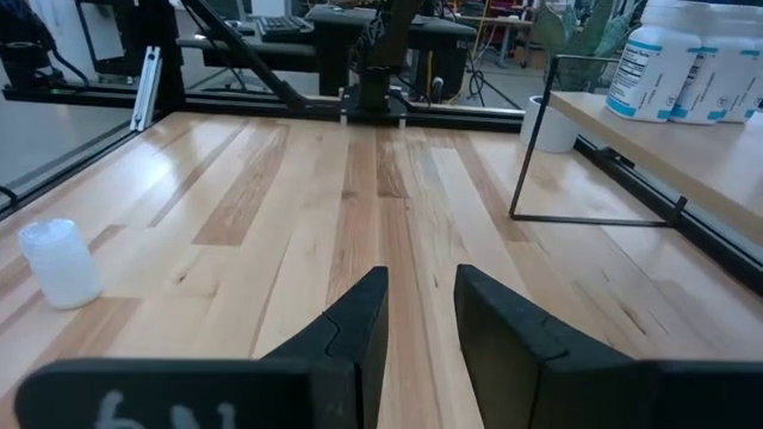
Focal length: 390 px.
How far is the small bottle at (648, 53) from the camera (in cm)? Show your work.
Physical size ≈ 4.9 cm
Endpoints: (626, 45), (690, 70)
Apparent size = sqrt((690 - 626)^2 + (70 - 45)^2) = 69 px
Depth = focal length * physical size / apparent size = 390 * 4.9 / 69 = 27.7 cm
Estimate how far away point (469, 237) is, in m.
0.411
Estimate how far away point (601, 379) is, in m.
0.044
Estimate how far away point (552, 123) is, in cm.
66.0
